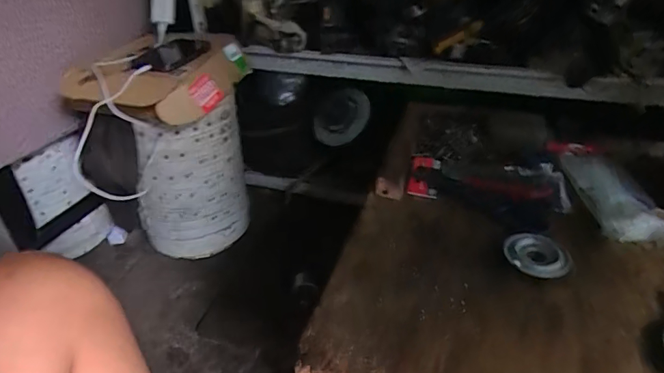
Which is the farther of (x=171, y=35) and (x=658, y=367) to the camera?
(x=171, y=35)

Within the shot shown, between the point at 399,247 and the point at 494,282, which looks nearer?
the point at 494,282

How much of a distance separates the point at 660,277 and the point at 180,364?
0.760 meters

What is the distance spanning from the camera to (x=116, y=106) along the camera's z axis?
679mm

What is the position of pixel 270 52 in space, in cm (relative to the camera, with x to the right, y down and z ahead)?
(-13.2, -29.0, 93.7)

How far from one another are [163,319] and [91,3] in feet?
2.027

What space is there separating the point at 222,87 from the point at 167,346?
51.0 centimetres

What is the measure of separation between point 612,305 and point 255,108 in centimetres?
87.7

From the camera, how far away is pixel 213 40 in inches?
34.31

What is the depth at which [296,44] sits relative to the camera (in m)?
0.912

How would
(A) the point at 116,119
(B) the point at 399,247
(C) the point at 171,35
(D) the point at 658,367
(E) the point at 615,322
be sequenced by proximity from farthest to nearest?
(C) the point at 171,35 → (A) the point at 116,119 → (B) the point at 399,247 → (E) the point at 615,322 → (D) the point at 658,367

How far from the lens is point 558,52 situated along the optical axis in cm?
85.0

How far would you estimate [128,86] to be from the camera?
697 millimetres

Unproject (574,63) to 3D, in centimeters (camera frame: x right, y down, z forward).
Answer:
(47.6, -24.1, 85.3)

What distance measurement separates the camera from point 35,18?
0.717m

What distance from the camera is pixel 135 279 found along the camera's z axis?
0.989 meters

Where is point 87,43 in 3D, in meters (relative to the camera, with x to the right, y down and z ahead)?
(-0.442, -0.258, 0.783)

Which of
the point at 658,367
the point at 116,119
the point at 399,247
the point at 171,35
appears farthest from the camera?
the point at 171,35

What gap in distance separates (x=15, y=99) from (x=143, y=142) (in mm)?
212

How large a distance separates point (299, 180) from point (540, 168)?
63.4cm

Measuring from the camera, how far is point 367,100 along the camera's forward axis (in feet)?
3.297

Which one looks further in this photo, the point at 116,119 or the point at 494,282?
the point at 116,119

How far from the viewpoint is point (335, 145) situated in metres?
1.044
